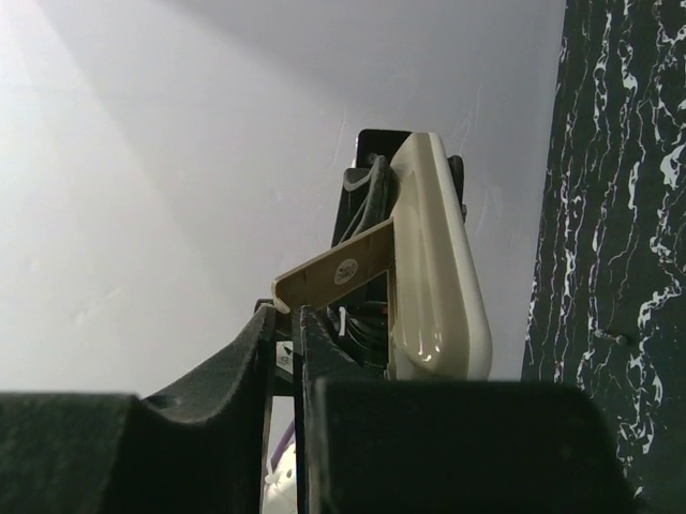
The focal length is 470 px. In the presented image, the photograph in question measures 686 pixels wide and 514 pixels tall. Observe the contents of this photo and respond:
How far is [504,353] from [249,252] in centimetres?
44.1

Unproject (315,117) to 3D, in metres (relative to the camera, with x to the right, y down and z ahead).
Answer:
(-0.045, -0.222, 0.739)

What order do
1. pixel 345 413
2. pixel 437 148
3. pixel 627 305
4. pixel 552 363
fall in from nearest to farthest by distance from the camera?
pixel 345 413 → pixel 437 148 → pixel 627 305 → pixel 552 363

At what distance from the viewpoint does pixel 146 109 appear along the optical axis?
722 millimetres

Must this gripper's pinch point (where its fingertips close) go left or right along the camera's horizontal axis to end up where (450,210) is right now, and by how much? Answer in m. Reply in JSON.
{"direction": "right", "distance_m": 0.053}

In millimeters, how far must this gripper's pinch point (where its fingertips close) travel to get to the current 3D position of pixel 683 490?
460

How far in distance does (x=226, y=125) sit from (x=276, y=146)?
0.09 meters

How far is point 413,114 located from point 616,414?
49.7 centimetres

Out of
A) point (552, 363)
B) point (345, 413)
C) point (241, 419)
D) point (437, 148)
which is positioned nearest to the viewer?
point (345, 413)

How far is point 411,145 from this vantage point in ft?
0.65

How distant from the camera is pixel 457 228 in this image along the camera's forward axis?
0.14m

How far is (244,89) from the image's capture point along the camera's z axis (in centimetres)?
73.1

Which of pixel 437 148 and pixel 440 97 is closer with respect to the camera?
pixel 437 148

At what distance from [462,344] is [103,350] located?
76.2cm

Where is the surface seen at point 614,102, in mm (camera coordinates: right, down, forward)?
(331, -189, 592)

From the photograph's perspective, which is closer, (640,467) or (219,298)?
(640,467)

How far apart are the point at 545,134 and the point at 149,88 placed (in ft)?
2.08

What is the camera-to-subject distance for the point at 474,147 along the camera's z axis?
0.76m

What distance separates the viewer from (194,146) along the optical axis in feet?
2.39

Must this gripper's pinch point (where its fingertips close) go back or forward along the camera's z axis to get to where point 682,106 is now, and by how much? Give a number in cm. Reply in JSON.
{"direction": "forward", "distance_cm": 33.4}

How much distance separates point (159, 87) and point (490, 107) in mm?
528

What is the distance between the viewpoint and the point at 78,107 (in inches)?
28.15

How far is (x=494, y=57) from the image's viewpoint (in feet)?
2.47

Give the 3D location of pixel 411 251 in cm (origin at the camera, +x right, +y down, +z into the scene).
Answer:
(2.1, -0.2, 14.8)

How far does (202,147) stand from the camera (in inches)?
28.73

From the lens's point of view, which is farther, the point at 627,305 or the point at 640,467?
the point at 627,305

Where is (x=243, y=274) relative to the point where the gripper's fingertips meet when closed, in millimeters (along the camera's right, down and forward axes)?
(-141, 9, 592)
